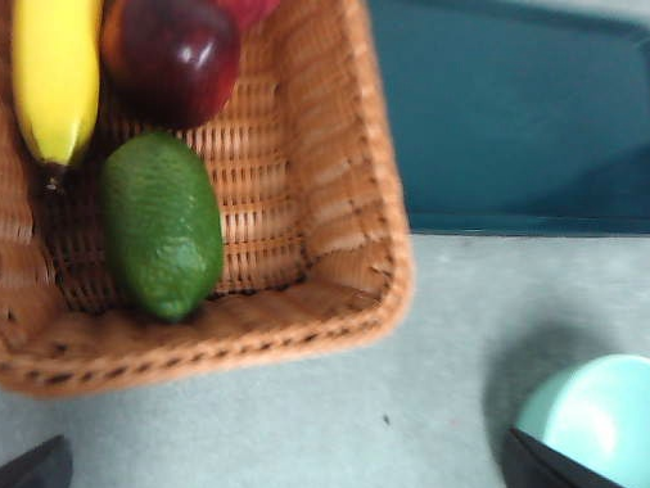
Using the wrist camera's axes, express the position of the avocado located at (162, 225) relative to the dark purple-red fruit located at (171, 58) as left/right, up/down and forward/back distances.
0.3 cm left, then 7.4 cm down, then 0.7 cm back.
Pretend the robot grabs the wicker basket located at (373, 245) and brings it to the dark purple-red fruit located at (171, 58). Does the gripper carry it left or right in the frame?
Left.
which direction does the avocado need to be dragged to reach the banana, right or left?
Left.
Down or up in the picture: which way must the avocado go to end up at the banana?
Up.
